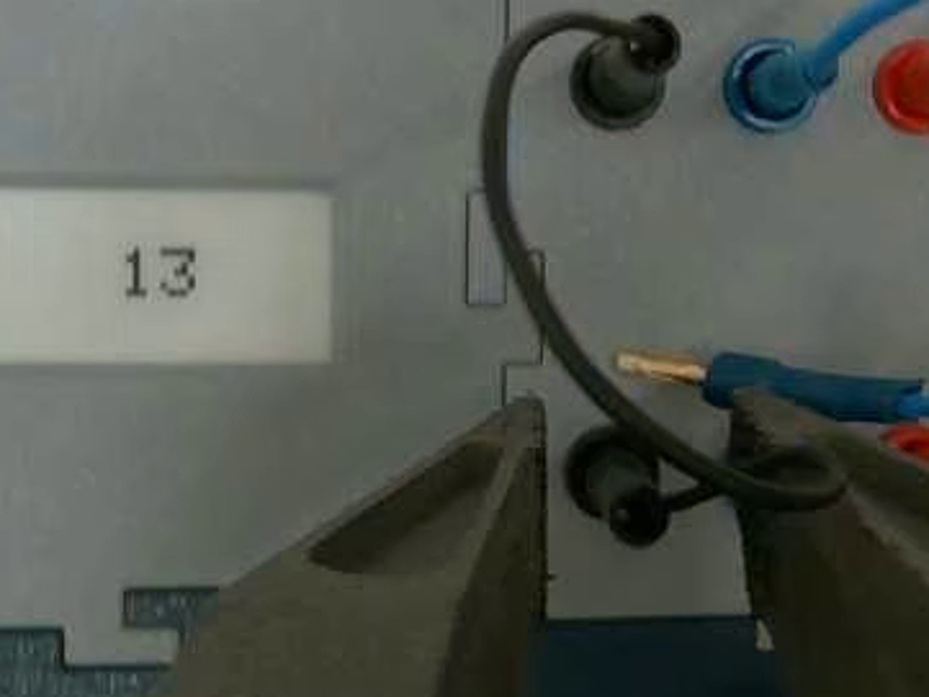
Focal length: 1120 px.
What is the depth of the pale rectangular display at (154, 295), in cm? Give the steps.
Real size: about 2.5 cm
Endpoints: (154, 189), (154, 363)
Apparent size = 363 - 189 = 174 px
Depth = focal length * real size / apparent size = 1120 * 2.5 / 174 = 16.1 cm
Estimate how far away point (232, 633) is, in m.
0.078
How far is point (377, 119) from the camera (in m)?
0.160
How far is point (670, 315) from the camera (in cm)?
16.3
